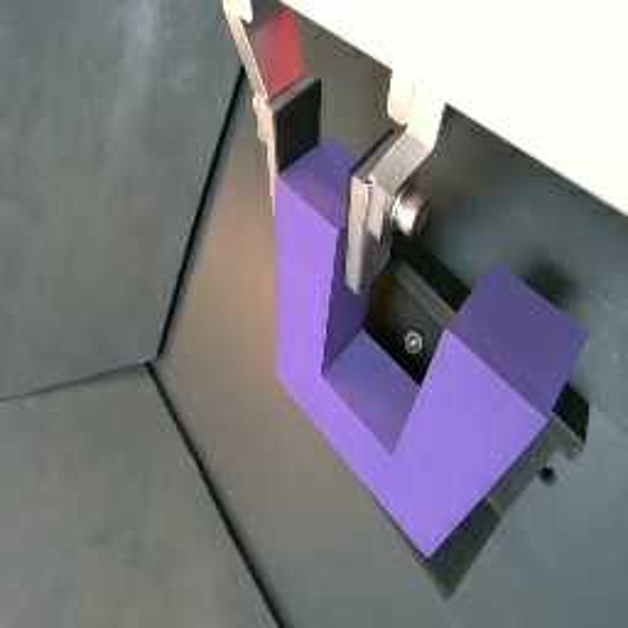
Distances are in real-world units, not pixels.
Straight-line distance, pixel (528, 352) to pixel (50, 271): 37.4 cm.
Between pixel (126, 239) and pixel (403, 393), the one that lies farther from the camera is pixel (126, 239).
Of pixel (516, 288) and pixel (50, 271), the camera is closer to pixel (516, 288).
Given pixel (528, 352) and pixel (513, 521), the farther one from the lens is pixel (513, 521).
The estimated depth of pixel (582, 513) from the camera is 17.2 cm.
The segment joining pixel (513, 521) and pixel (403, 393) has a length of 8.1 cm.
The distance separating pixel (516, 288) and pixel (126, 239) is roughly 30.7 cm.
